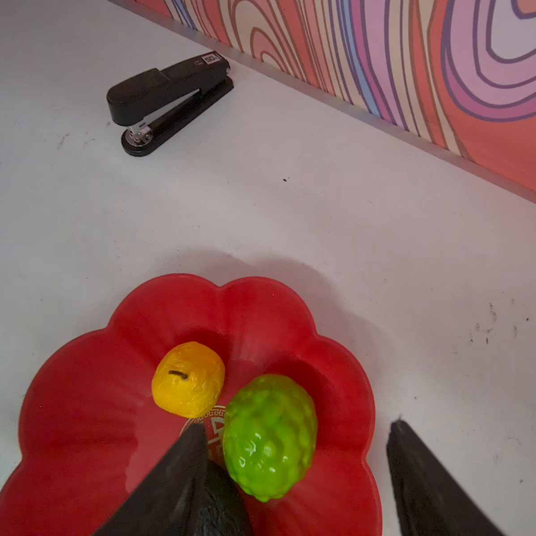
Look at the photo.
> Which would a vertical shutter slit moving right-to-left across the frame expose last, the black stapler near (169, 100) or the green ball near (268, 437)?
The black stapler
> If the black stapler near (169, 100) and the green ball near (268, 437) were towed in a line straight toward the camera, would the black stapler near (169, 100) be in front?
No
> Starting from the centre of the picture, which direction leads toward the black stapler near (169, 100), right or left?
Left
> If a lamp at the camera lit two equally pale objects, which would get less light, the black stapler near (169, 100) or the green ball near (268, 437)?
The black stapler
